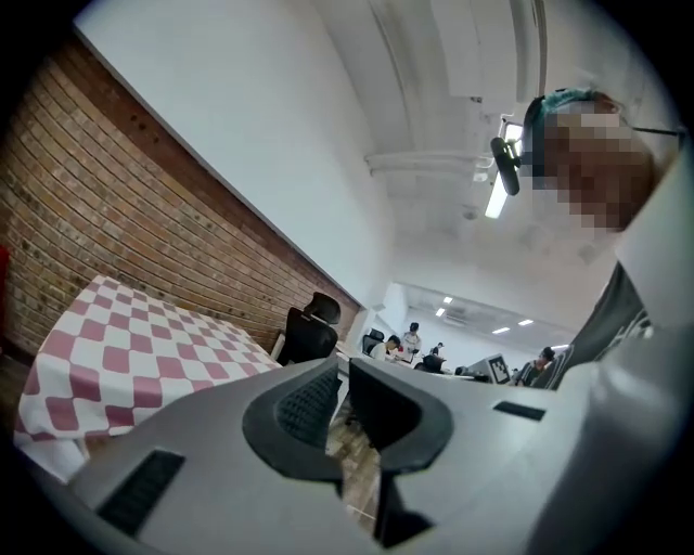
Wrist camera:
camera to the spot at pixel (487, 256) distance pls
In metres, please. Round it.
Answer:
2.4 m
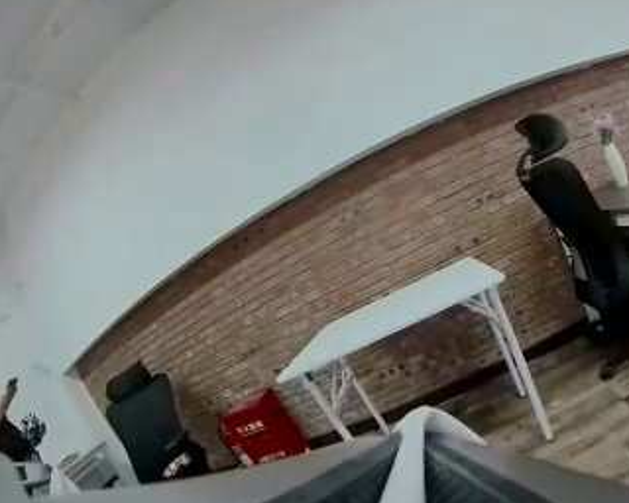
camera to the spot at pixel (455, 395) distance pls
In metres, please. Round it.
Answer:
1.4 m
